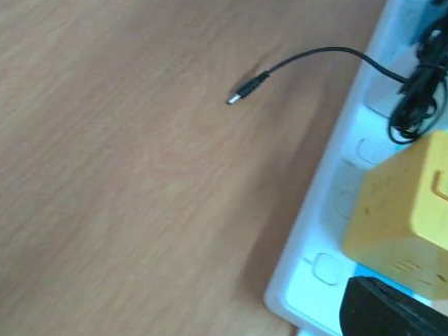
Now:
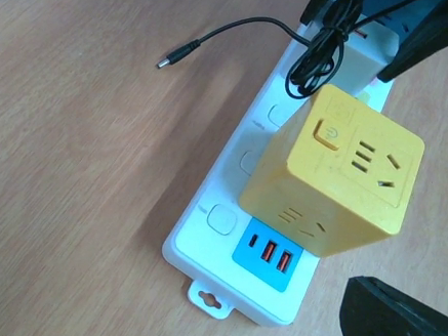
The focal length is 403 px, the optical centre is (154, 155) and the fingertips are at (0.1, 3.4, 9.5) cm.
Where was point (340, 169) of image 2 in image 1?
out of view
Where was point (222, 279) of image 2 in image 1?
[332, 329]
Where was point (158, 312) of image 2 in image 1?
out of view
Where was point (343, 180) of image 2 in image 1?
out of view
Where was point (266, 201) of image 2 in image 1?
[376, 252]
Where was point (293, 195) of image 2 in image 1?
[414, 251]
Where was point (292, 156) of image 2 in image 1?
[415, 215]
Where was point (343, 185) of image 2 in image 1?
out of view
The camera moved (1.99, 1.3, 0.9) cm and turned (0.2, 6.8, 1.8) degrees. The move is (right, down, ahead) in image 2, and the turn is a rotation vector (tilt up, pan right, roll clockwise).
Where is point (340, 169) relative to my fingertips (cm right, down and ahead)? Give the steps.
Same point in image 1: out of view, so can't triangulate
Depth by eye ≈ 18.1 cm
Right of the camera = (x − centre x) × depth / focal length = (340 − 154) × 18.1 / 403 = 8.4 cm
Down from the camera = (y − centre y) × depth / focal length = (169 − 155) × 18.1 / 403 = 0.6 cm
From the fingertips = (right, down, depth) − fingertips = (8.4, 0.6, 18.1) − (0.1, 3.4, 9.5) = (8.3, -2.8, 8.6) cm
If I closed now, would that point be between the fingertips? no
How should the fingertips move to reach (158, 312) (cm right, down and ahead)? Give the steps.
Same point in image 1: out of view, so can't triangulate
Depth by eye ≈ 22.7 cm
Right of the camera = (x − centre x) × depth / focal length = (158 − 154) × 22.7 / 403 = 0.2 cm
Down from the camera = (y − centre y) × depth / focal length = (312 − 155) × 22.7 / 403 = 8.8 cm
From the fingertips = (right, down, depth) − fingertips = (0.2, 8.8, 22.7) − (0.1, 3.4, 9.5) = (0.1, 5.4, 13.2) cm
If I closed now, would that point be between the fingertips? no
